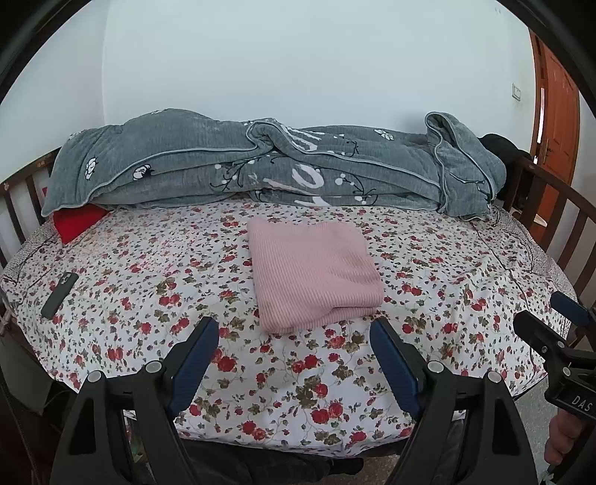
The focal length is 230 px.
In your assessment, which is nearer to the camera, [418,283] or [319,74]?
[418,283]

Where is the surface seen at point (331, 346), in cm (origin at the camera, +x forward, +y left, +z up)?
(29.7, -5.0, -12.0)

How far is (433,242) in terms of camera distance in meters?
0.520

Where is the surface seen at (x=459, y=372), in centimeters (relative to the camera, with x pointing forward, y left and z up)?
(25.7, -25.8, -17.7)

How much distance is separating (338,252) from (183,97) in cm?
95.9

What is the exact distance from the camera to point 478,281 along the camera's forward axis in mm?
376

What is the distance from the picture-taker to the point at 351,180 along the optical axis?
637mm

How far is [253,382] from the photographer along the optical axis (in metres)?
0.266

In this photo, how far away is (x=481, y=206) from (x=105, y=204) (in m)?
1.343

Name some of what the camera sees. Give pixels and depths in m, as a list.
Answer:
- floral sheet (428, 261): 0.442 m
- pink sweater (314, 273): 0.337 m
- grey quilt (260, 164): 0.613 m

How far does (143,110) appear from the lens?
2.424 feet

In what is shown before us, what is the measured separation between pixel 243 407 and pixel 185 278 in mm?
257

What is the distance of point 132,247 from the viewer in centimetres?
48.2

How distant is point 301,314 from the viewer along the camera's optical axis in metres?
0.299

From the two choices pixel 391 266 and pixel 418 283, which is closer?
pixel 418 283

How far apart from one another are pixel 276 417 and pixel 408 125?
1119 millimetres

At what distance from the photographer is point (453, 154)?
581 millimetres

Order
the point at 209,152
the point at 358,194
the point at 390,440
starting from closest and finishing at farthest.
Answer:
the point at 390,440 → the point at 209,152 → the point at 358,194
